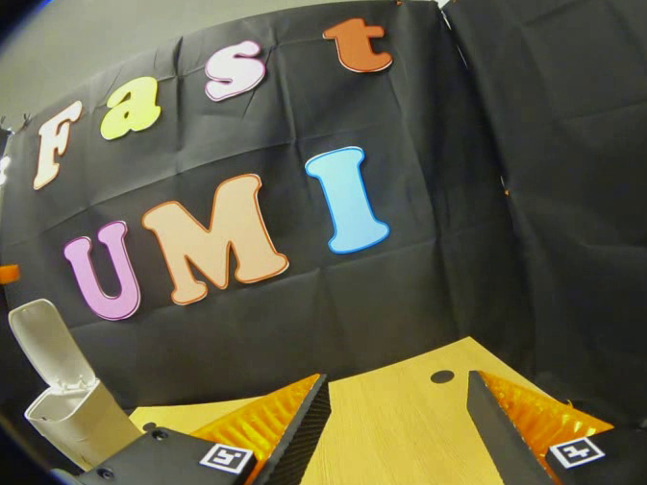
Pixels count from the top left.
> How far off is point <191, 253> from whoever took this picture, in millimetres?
Around 801 millimetres
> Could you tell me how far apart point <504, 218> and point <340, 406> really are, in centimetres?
Around 77.1 centimetres
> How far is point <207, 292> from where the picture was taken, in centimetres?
Around 79.4 centimetres
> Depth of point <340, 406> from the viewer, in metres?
Around 0.605 metres
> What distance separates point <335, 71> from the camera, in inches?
Around 35.1 inches
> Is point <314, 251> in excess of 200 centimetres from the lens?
No
